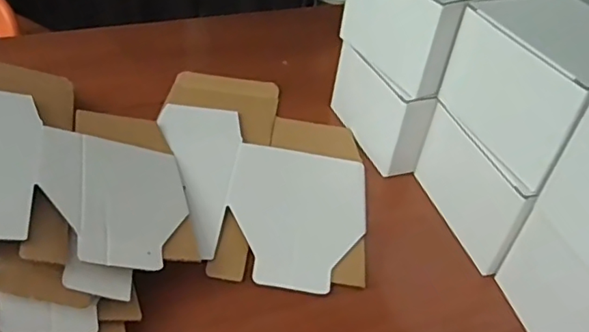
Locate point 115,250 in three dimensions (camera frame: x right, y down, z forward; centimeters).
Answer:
(-11.4, 5.4, 33.7)

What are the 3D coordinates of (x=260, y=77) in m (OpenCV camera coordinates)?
(-0.038, -0.098, 0.592)

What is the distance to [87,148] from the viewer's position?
1.347 ft

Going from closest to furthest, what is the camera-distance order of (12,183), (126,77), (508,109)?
(12,183) → (508,109) → (126,77)

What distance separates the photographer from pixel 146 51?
60.8 cm

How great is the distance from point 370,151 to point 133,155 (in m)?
0.21

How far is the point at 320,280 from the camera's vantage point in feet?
1.29

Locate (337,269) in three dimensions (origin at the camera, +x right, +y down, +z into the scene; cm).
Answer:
(3.0, 7.5, 40.4)

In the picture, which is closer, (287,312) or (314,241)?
(287,312)

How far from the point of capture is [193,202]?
0.43 metres

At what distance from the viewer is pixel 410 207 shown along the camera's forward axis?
473mm

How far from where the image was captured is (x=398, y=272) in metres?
0.41

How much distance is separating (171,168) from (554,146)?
0.922ft

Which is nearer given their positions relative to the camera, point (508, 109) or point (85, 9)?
point (508, 109)

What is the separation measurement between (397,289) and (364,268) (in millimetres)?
26

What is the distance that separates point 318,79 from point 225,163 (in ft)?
0.60

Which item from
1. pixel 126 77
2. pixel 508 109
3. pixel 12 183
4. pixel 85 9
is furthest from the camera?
pixel 85 9

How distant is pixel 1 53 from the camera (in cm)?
53.4

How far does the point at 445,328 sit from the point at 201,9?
1.05m

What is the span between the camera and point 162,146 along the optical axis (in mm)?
475

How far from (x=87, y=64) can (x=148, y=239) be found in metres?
0.28

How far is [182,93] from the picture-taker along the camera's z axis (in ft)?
1.80
